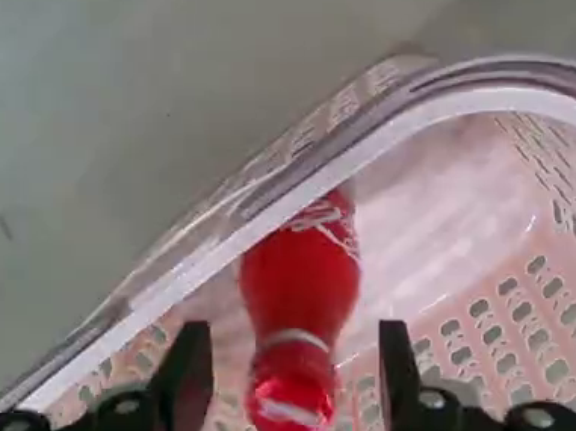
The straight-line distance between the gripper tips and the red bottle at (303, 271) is 10.1 centimetres.
